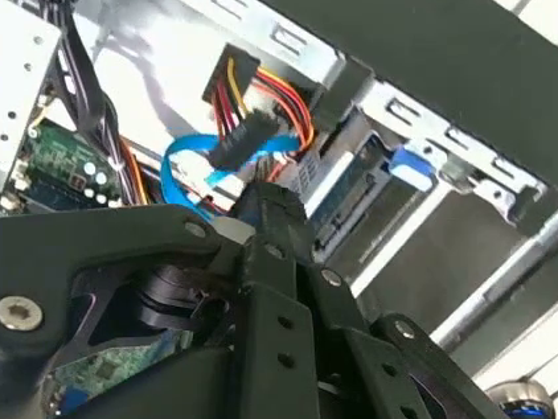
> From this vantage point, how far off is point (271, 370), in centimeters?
7.7 cm, roughly.
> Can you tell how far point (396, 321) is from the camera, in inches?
It's about 4.8 in away.
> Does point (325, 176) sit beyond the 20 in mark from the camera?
no
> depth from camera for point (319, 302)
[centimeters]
Looks like 11.7 cm.
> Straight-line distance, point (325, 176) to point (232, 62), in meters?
Around 0.060 m, point to point.
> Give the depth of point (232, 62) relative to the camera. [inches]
The camera is 8.1 in from point (232, 62).
